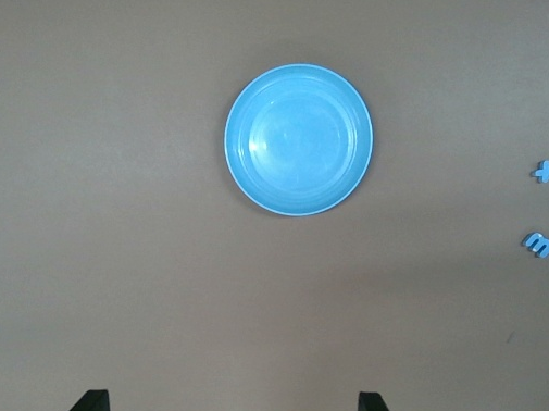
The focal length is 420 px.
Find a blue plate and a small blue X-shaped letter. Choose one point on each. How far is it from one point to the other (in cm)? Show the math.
Blue plate: at (298, 127), depth ~ 57.8 cm
Small blue X-shaped letter: at (545, 171), depth ~ 58.0 cm
Difference in the image plane ~ 34.8 cm
Depth difference = 58.0 - 57.8 = 0.2 cm
Distance = sqrt(difference in the image plane**2 + depth difference**2) = sqrt(34.8**2 + 0.2**2) = 34.8 cm
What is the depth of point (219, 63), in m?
0.574
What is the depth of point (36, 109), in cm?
59.7
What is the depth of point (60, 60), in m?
0.582
